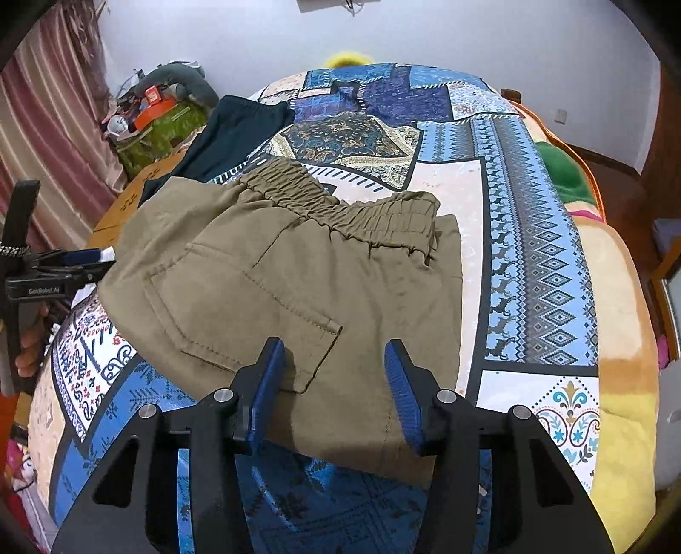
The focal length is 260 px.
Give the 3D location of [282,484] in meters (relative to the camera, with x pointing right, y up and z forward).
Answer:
(-0.022, -0.088, 0.089)

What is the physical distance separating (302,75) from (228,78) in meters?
1.041

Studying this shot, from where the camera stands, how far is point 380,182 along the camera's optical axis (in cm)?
28.9

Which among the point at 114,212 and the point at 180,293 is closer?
the point at 180,293

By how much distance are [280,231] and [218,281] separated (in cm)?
5.9

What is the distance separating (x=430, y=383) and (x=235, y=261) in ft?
0.429

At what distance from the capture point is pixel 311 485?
0.297 feet

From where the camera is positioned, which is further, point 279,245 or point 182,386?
point 279,245

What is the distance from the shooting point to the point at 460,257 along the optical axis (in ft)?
0.589

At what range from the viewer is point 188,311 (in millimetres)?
131

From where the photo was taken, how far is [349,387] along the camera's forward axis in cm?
11.7

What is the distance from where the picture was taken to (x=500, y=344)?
0.134m

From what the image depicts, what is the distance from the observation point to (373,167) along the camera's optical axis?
0.984 feet

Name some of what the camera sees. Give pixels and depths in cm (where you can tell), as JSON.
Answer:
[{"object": "patchwork bedspread", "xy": [536, 264], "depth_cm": 15.1}, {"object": "olive pants", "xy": [298, 273], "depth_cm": 15.7}, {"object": "striped curtain", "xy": [51, 128]}]

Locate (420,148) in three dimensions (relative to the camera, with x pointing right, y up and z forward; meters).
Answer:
(0.131, 0.200, 0.341)

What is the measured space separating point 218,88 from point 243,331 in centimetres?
181.9

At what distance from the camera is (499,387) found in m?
0.117

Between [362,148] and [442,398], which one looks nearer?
[442,398]
